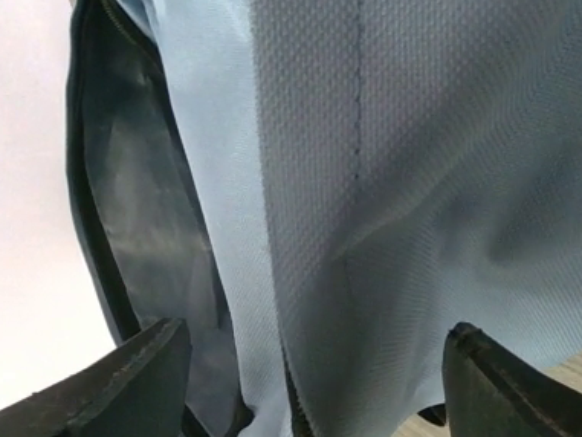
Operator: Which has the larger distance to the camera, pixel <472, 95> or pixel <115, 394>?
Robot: pixel <472, 95>
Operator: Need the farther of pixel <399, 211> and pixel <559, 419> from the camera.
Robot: pixel <399, 211>
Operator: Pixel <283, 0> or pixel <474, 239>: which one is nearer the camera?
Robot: pixel <283, 0>
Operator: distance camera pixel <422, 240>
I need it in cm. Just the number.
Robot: 14.7
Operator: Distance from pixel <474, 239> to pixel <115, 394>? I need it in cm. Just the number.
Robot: 9.6
